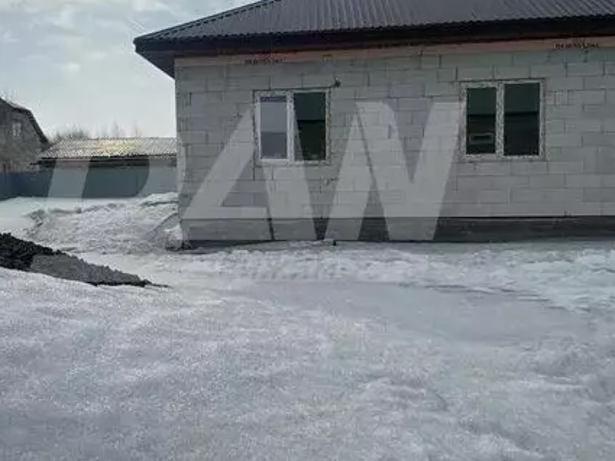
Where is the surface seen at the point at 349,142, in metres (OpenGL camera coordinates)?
(0.59, 1.36, -10.52)

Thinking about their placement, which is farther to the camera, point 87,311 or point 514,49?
point 514,49

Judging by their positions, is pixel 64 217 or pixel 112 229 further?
pixel 64 217

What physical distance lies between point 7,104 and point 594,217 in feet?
111

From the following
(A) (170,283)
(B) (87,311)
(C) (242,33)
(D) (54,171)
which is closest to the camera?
(B) (87,311)

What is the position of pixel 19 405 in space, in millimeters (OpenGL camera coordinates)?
(-1147, -689, -2644)

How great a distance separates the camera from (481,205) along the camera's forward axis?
34.6 ft

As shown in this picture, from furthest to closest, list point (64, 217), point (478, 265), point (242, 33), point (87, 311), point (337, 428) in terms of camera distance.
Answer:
point (64, 217) > point (242, 33) > point (478, 265) > point (87, 311) > point (337, 428)

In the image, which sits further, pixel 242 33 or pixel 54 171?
pixel 54 171

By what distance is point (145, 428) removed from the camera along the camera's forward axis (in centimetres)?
271

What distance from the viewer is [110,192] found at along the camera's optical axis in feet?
92.9

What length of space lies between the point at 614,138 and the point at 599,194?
2.76ft

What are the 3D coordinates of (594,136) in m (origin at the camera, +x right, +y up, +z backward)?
(4.10, 1.39, -10.43)

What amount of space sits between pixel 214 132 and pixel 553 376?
7.52 meters

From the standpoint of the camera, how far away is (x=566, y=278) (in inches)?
289

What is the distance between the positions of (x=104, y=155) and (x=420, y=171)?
28.0 meters

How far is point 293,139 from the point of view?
10678mm

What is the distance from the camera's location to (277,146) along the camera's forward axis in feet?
35.1

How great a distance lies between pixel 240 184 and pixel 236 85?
1.53 meters

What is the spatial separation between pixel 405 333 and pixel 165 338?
5.96 feet

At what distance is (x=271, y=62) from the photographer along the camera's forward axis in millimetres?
10504

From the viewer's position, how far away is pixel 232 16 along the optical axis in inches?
443

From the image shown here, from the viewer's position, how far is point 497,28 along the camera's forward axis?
10069 millimetres
